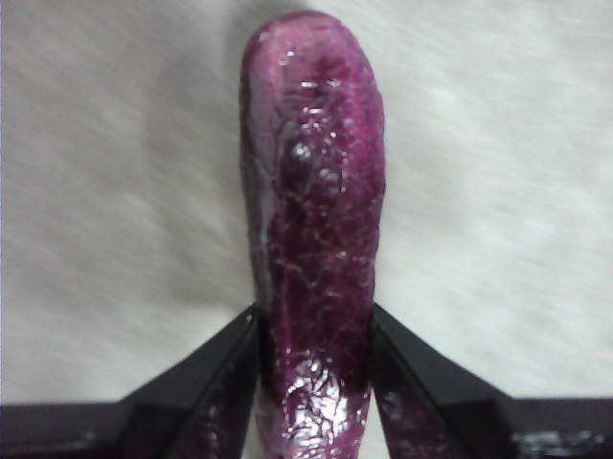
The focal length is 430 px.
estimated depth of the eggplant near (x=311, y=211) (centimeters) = 10
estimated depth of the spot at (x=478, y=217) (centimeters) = 16
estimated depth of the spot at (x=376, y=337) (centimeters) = 11
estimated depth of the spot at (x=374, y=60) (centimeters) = 15
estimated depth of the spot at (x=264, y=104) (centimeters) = 10
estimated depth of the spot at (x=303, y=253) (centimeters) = 11
